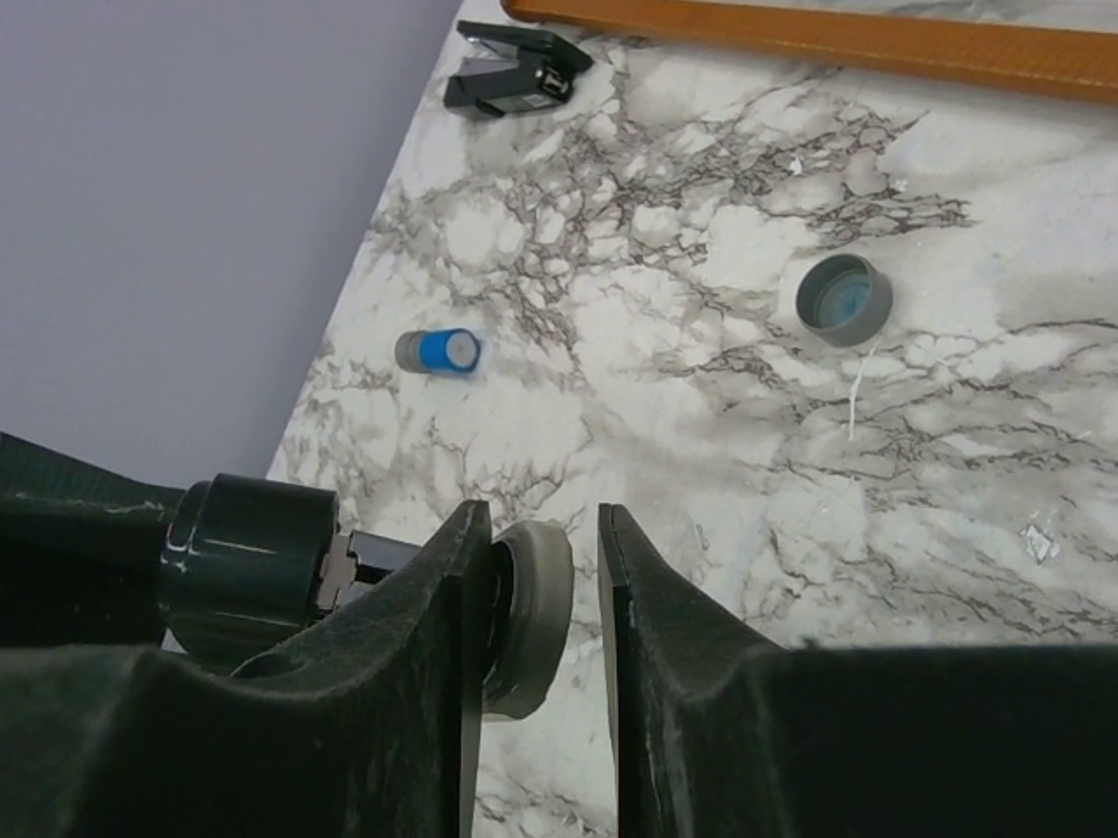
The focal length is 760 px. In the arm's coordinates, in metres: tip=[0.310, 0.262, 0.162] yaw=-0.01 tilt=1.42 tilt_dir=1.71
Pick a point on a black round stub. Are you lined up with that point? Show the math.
Black round stub: at (844, 295)
Where the gripper would land if lowered straight down: (898, 634)
Error right in the image ≈ 0.009 m, ignoring height (the point only appears left of the landing spot because of the viewpoint)
Error up in the image ≈ 0.128 m
Image right, in the arm's axes = (cos(yaw), sin(yaw)) = (cos(-0.01), sin(-0.01)) = (1.000, -0.010)
Image up, in the arm's axes = (-sin(yaw), cos(yaw)) = (0.010, 1.000)
Move = error right · image right + error up · image up = 0.009 · (1.000, -0.010) + 0.128 · (0.010, 1.000) = (0.010, 0.128) m
Target = tip + move = (0.310, 0.262) + (0.010, 0.128) = (0.320, 0.390) m
Length of the move = √(0.010² + 0.128²) = 0.128 m
Lined up (within 0.02 m)? 0.128 ≥ 0.02, so no
